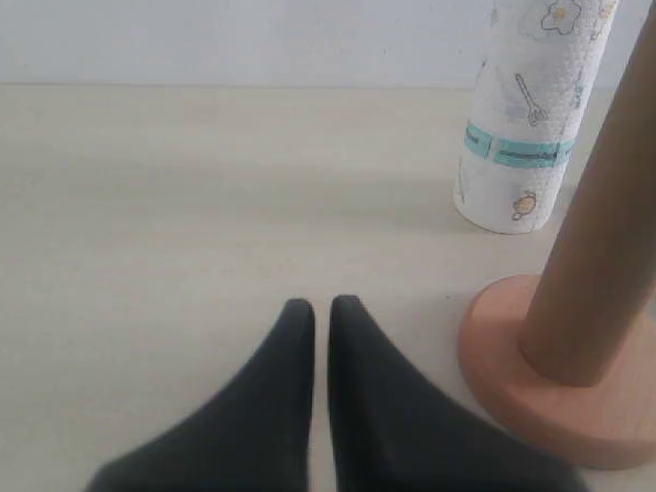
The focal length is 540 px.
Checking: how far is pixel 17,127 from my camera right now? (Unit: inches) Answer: About 21.5 inches from the camera.
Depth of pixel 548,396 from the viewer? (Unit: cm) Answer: 29.8 centimeters or so.
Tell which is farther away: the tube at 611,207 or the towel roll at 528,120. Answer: It's the towel roll.
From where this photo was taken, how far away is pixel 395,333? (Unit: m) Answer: Maybe 0.354 meters.
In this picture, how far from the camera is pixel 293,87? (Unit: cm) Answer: I'd say 64.8 centimeters.
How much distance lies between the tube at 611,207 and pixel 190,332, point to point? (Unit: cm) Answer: The distance is about 24.7 centimeters.
